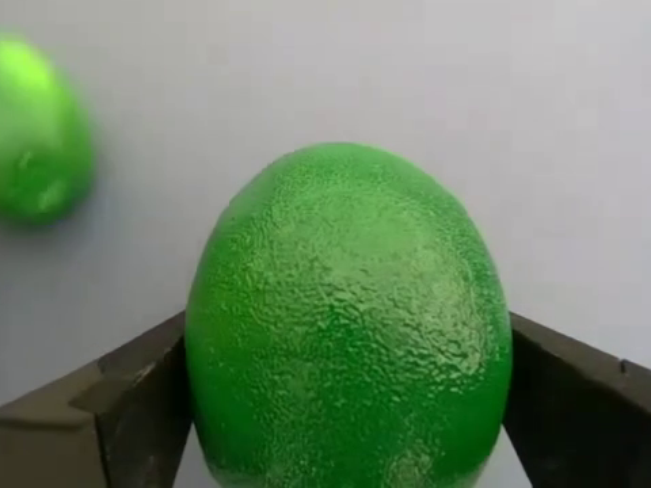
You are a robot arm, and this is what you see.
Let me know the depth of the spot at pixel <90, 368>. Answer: The spot at pixel <90, 368> sits about 0.068 meters away.
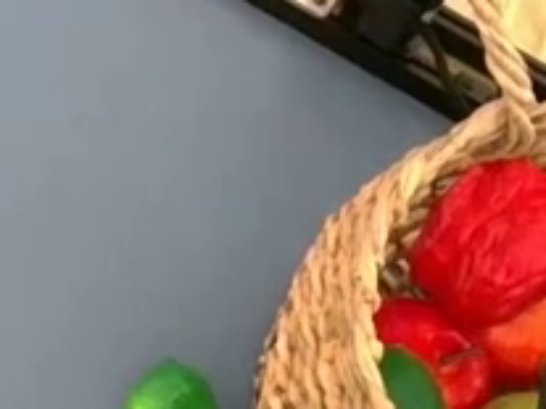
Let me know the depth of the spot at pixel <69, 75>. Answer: The spot at pixel <69, 75> sits about 0.520 meters away.
